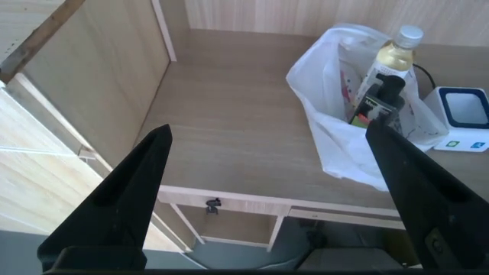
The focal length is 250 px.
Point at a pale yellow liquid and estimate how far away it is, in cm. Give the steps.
Location: (394, 56)
Edge pixels: (380, 49), (411, 63)
Apparent size = sqrt((411 - 380)^2 + (63 - 49)^2) = 34 px
True size: about 5.4 cm
Distance = focal length * true size / apparent size = 250 * 5.4 / 34 = 39.7 cm
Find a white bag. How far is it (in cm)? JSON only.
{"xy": [337, 60], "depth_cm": 53.8}
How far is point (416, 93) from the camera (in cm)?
46.4
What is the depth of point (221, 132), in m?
0.500
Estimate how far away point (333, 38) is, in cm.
49.9
